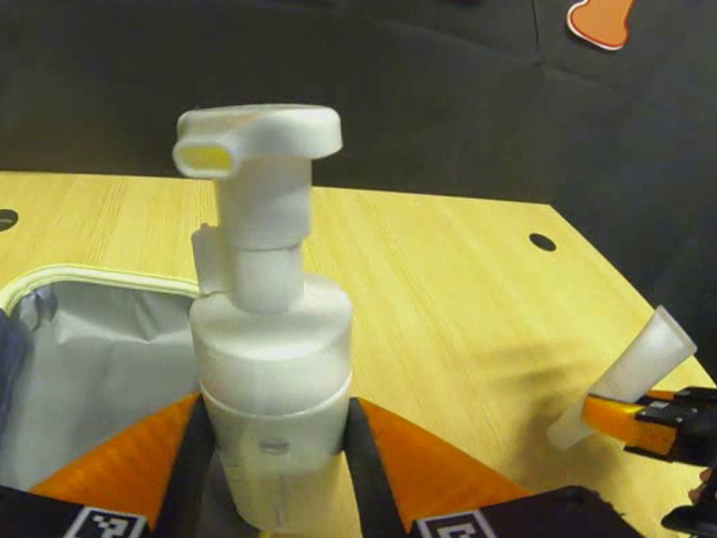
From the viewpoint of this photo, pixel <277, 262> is 10 cm away.
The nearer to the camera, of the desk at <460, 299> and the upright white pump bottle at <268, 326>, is the upright white pump bottle.
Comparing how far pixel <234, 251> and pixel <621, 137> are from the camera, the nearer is pixel <234, 251>.
